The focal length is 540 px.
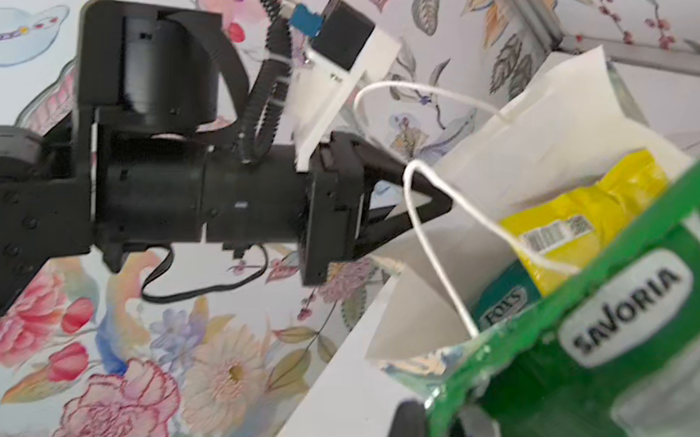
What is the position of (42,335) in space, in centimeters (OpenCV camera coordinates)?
(-32.2, 10.8, 66.0)

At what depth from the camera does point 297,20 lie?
0.304 m

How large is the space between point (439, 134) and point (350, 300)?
259 millimetres

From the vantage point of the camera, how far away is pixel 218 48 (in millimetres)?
272

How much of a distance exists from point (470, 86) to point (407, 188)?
0.488m

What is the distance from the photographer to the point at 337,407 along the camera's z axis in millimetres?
712

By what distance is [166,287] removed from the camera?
69.9cm

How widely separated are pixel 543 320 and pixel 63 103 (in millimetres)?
600

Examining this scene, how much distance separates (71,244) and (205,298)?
0.443 metres

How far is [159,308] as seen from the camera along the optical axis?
705 millimetres

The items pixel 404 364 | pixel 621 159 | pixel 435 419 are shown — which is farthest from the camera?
pixel 621 159

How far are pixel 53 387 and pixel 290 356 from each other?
0.271 m

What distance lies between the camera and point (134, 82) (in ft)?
0.937

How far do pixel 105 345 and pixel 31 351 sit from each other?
6.9cm

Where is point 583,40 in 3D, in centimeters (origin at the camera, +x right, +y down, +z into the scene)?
(34.7, -24.7, 73.8)

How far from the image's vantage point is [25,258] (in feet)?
0.940

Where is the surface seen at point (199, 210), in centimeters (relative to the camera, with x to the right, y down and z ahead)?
(-8.1, -0.7, 32.0)

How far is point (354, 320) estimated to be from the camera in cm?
83.4

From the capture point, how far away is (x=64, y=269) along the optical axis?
64.5cm

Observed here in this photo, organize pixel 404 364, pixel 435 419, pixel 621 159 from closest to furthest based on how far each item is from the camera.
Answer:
1. pixel 435 419
2. pixel 404 364
3. pixel 621 159

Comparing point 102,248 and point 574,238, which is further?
point 574,238

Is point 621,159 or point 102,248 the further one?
point 621,159
